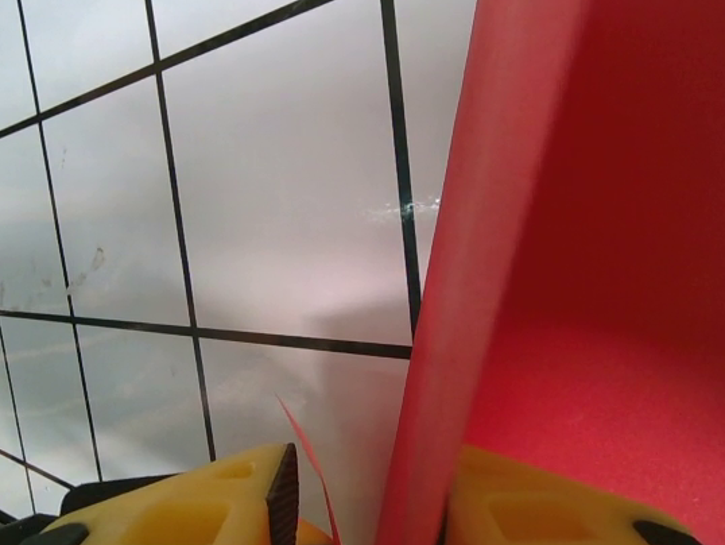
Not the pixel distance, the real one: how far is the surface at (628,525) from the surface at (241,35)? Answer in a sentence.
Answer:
They're about 6.4 inches apart.
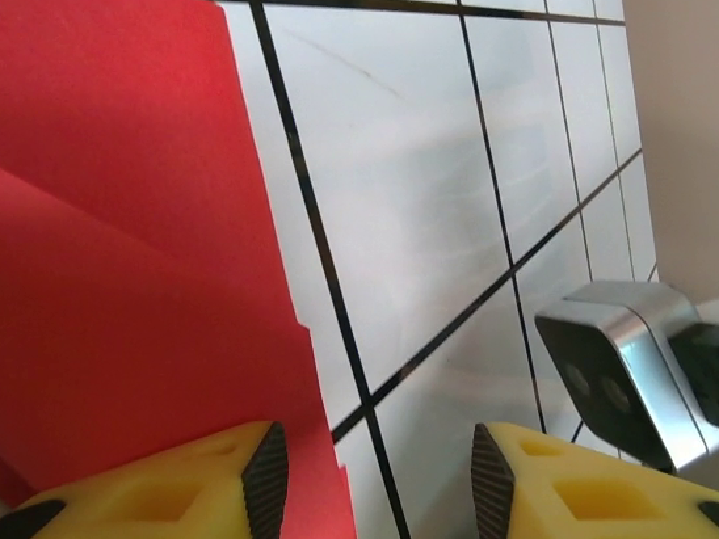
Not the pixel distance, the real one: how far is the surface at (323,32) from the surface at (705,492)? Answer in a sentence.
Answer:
They're about 4.7 inches apart.
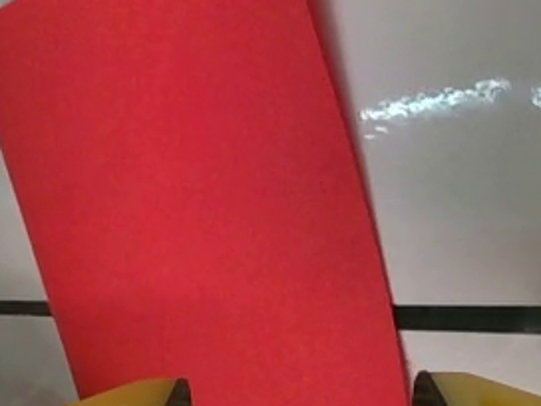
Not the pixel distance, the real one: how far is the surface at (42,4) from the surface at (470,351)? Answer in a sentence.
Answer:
They're about 4.5 inches apart.
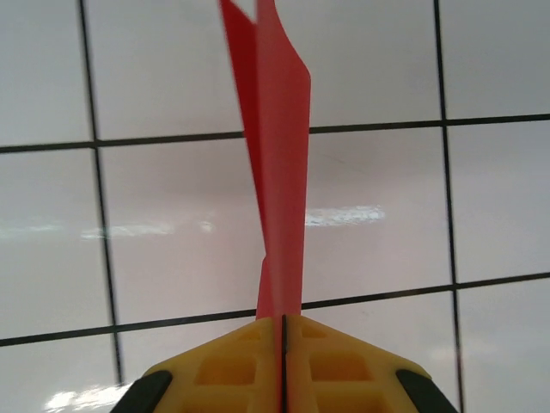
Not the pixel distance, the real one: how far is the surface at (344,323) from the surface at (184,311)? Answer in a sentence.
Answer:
They're about 3.6 inches apart.
